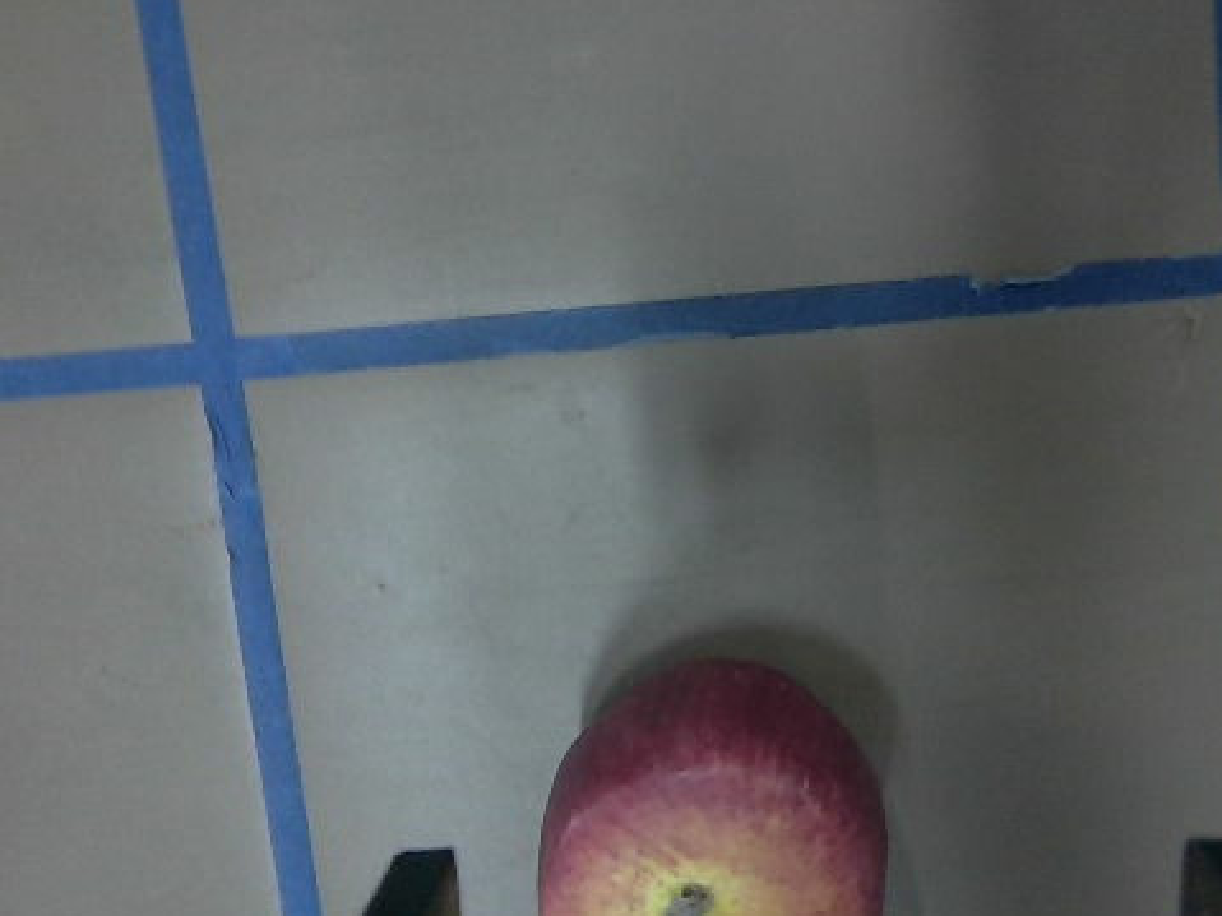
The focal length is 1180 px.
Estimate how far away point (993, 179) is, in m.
0.266
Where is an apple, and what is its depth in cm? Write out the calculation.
Pixel: (710, 850)
Endpoints: (542, 856), (886, 856)
Apparent size = 886 - 542 = 344 px
Actual size ~ 6.9 cm
Depth = focal length * actual size / apparent size = 1180 * 6.9 / 344 = 23.7 cm
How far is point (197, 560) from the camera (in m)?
0.284
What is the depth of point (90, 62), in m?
0.267
